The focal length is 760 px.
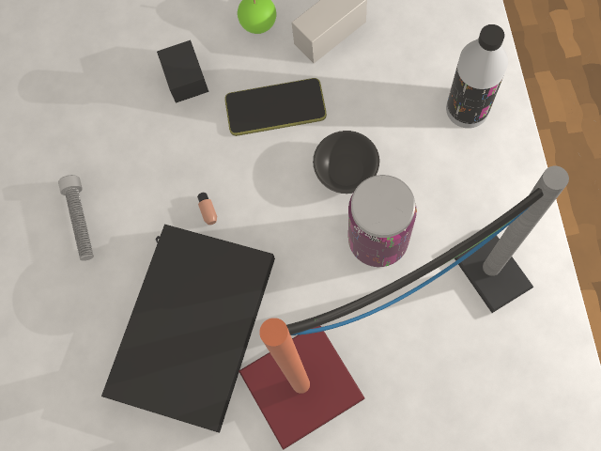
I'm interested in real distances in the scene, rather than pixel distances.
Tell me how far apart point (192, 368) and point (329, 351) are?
0.594 ft

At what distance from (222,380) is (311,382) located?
0.117m

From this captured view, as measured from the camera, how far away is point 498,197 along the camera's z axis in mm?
1075

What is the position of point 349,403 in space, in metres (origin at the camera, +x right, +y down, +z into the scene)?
(0.064, 0.232, 0.984)

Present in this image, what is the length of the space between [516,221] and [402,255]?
236mm

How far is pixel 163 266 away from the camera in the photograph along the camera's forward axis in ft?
3.419

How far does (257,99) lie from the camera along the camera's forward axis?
3.727 ft

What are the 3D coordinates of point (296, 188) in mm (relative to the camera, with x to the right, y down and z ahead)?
(-6, -54, 1097)

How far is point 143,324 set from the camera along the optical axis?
101.9 centimetres

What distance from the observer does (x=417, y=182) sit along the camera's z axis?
3.573ft

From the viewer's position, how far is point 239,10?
3.748ft

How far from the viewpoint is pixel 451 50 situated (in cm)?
115.2

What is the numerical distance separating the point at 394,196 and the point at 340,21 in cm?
32.7

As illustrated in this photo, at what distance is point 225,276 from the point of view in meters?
1.032

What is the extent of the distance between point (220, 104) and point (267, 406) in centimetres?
45.4

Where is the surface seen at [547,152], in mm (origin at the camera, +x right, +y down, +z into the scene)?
(663, -195, 2016)

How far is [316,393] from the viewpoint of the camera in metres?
0.991
